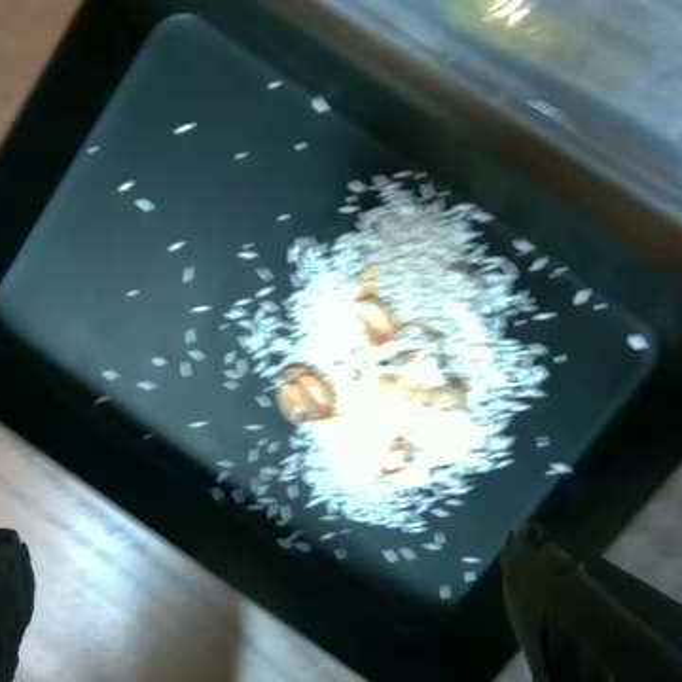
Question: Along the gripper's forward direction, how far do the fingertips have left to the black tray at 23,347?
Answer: 180mm

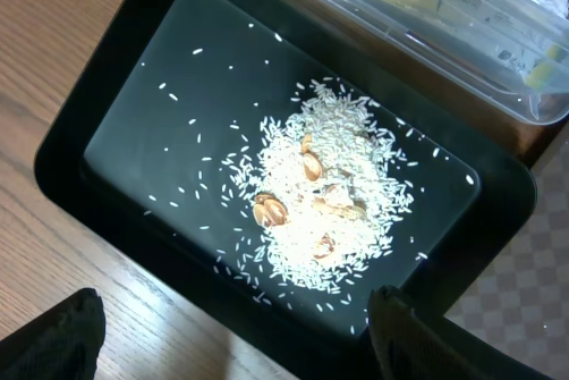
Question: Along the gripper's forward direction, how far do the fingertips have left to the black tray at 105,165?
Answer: 185mm

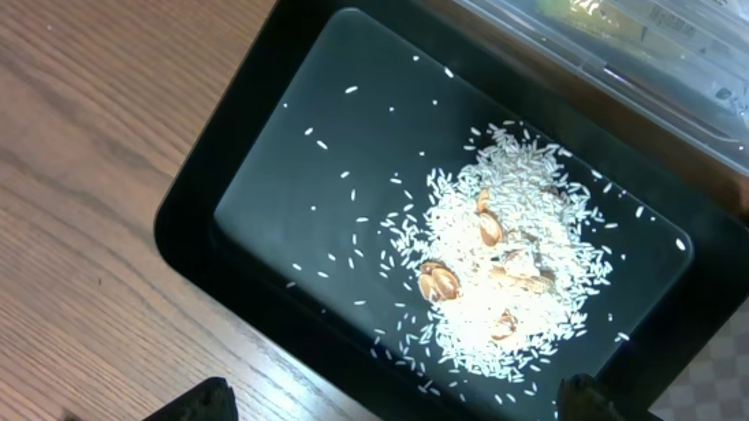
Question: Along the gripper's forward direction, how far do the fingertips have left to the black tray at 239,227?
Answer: 186mm

